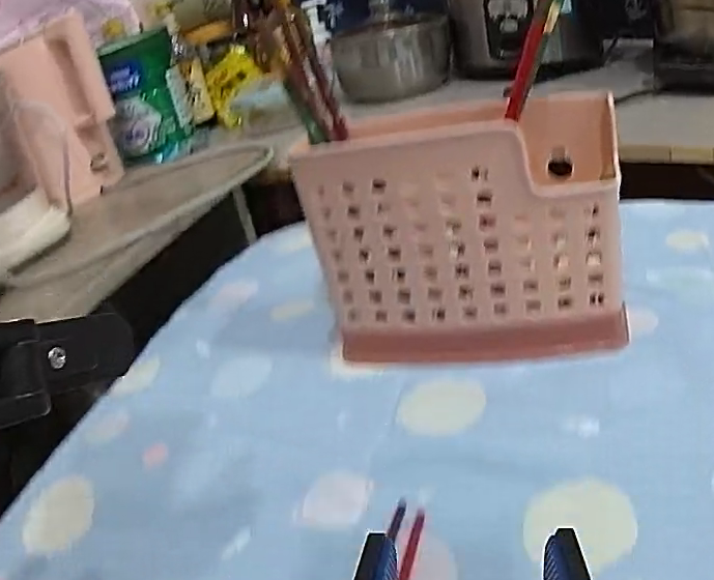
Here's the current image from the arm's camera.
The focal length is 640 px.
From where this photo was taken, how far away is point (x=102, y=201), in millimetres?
Maybe 765 mm.
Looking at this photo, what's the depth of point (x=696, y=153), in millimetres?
Point (x=696, y=153) sits about 557 mm away.
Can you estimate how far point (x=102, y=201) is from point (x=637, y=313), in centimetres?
Just about 64.2 cm.
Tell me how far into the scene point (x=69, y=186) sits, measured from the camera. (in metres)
Somewhere near 0.767 m.
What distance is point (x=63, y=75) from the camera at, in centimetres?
Roughly 72.3 cm.
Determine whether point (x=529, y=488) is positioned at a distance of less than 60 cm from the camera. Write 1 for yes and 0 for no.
1
